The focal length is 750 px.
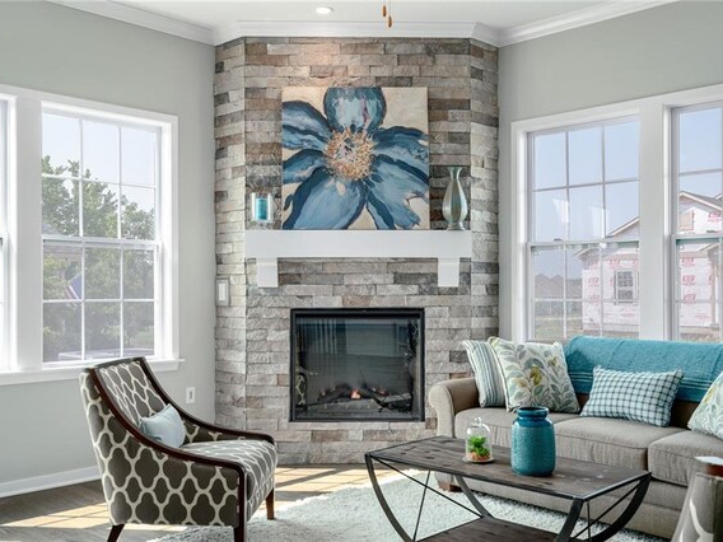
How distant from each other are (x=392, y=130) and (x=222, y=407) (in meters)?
2.32

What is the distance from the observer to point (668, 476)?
3.40 meters

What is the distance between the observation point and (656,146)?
4.71 metres

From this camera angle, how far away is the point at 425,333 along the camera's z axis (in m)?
5.22

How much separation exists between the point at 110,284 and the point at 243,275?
89cm

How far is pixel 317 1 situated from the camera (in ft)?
15.9

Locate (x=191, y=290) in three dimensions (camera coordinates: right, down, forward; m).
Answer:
(-1.21, 0.14, 5.38)

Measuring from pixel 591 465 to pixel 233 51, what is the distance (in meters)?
3.77

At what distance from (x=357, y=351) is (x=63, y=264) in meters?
2.03

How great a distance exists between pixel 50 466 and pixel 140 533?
1.23 metres

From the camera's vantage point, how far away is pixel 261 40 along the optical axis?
528 cm

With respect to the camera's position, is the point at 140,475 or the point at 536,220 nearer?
the point at 140,475

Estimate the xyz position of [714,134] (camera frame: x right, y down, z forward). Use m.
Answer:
(2.14, -0.83, 4.54)

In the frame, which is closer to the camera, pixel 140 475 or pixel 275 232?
pixel 140 475

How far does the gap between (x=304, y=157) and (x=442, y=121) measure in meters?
1.00

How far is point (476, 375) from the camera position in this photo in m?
4.47

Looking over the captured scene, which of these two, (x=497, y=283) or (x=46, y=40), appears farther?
(x=497, y=283)

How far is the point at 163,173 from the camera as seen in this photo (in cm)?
530

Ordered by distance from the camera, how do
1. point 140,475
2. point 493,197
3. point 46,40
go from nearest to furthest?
1. point 140,475
2. point 46,40
3. point 493,197

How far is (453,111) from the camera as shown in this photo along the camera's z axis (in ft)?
17.3

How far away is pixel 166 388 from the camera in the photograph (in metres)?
5.19

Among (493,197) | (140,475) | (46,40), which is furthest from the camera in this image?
(493,197)

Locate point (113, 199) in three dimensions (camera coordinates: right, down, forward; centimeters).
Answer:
(-166, -48, 507)
